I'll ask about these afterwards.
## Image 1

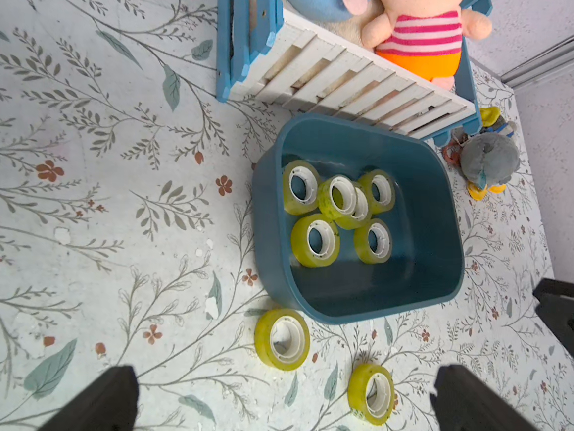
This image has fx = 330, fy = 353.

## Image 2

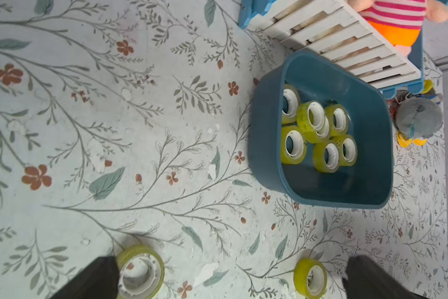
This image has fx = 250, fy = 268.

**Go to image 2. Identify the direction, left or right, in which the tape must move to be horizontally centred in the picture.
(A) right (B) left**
A

